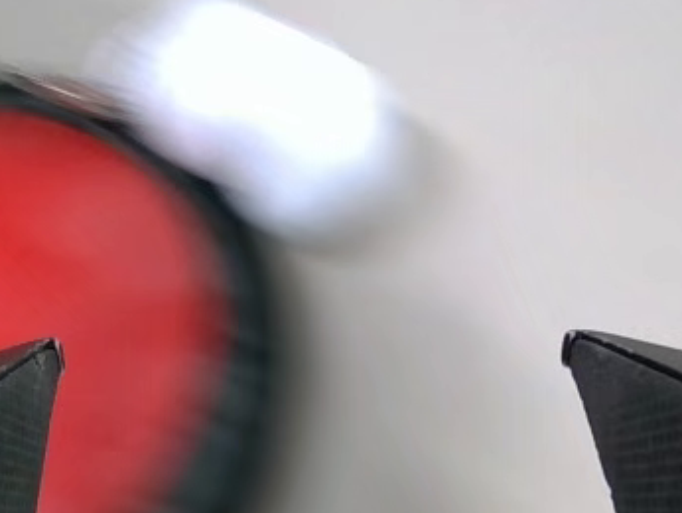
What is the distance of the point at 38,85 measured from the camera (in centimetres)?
24.4

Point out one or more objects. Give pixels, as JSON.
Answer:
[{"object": "charm", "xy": [259, 97]}]

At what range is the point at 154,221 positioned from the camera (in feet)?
0.684

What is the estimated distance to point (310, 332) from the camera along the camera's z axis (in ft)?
0.660

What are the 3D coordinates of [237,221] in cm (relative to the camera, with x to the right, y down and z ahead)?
(-2.9, -0.9, 21.3)

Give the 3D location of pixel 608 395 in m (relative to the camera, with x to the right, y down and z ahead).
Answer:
(0.032, 0.017, 0.099)

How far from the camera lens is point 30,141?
0.725 feet

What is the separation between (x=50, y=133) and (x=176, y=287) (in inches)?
2.63

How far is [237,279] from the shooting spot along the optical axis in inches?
7.90

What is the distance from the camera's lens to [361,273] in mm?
214

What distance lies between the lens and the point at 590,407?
0.341ft

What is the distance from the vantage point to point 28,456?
8.7cm
